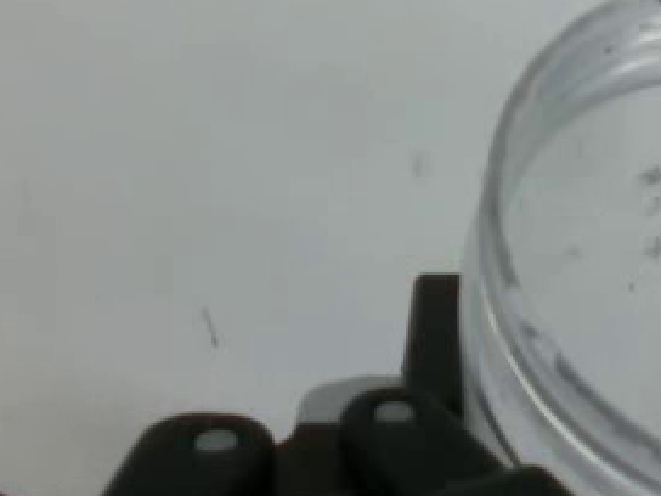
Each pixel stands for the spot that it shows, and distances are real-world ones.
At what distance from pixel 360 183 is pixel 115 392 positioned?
3.14 inches

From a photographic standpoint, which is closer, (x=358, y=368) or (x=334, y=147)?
(x=358, y=368)

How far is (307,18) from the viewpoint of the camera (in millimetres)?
394

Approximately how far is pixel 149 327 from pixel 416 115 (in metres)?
0.089

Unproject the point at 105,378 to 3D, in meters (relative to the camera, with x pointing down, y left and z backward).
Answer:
(0.029, 0.050, -0.340)

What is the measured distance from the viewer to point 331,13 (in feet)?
1.297

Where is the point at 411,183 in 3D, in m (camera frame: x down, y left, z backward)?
(-0.016, -0.020, -0.369)

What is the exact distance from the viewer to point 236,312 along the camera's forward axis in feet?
1.145

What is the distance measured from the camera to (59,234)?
358 mm

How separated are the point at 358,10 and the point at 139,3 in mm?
58

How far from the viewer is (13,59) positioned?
1.258 feet

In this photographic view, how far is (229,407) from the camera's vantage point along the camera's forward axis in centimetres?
33.7

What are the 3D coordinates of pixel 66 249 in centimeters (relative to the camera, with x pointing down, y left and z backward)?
(0.0, 6.2, -35.6)

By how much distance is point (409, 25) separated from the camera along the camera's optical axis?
0.394 m

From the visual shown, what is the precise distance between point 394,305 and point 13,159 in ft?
0.331

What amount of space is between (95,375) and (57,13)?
0.106m

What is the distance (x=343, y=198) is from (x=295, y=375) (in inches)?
1.95

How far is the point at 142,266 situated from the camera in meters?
0.355

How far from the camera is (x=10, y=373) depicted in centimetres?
34.0

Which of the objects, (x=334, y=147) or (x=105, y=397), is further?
(x=334, y=147)
